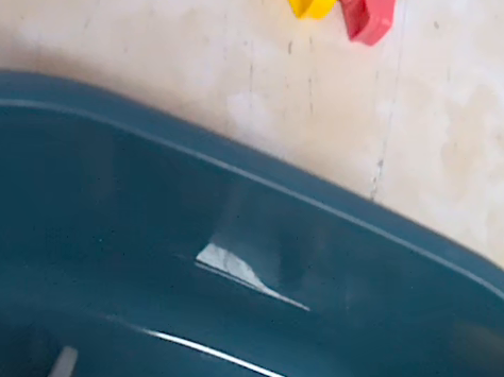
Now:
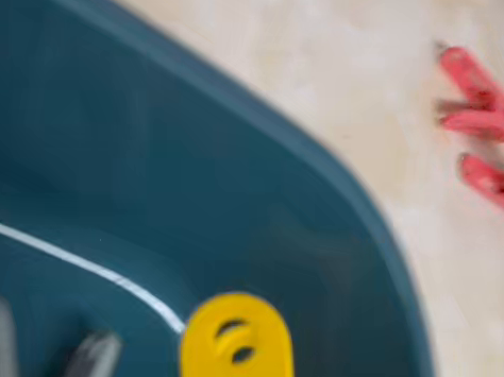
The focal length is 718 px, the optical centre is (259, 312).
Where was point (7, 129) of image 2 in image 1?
[191, 264]
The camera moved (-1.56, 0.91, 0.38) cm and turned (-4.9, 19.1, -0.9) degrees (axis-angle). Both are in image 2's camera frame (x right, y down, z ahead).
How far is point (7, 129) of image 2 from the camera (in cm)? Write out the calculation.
In image 1: (191, 264)
Lens distortion: small, but non-square pixels can throw off triangulation
Depth ≈ 13.0 cm
